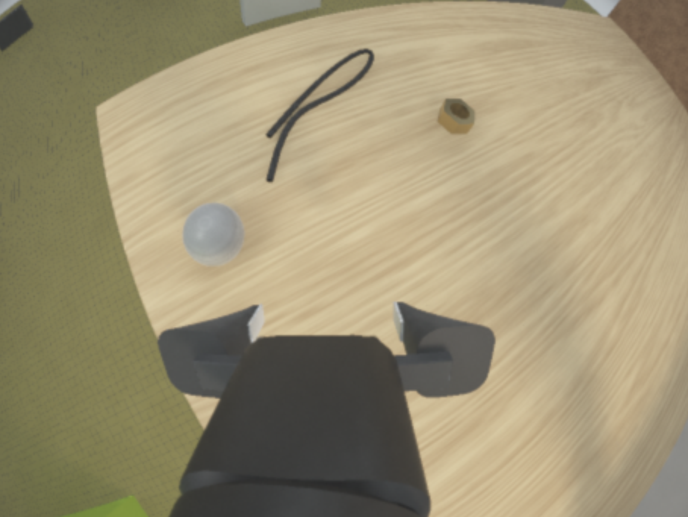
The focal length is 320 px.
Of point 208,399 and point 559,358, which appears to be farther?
point 559,358

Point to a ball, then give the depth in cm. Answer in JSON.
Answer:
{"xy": [212, 234], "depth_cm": 18.0}

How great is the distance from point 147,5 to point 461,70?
6.709 feet

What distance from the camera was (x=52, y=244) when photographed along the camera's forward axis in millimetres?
811

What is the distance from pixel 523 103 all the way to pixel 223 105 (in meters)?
0.334

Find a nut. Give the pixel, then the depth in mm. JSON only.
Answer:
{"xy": [459, 111], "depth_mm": 275}

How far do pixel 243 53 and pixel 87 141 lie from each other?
3.848 ft

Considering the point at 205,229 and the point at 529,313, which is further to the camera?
the point at 529,313

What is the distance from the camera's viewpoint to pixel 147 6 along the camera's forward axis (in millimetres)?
1199

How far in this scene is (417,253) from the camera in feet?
0.776

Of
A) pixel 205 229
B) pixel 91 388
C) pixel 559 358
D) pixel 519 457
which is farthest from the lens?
pixel 91 388

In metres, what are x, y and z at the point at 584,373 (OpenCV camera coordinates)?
(0.227, 0.110, 0.227)

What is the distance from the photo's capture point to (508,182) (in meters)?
0.268

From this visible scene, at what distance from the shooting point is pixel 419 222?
24.4cm

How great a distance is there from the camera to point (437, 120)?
0.908ft

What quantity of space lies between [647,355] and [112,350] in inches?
47.25

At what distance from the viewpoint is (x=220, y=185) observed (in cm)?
23.2

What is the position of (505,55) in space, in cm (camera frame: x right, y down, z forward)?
(22.2, -27.8, 33.4)

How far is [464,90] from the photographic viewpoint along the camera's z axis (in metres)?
0.296
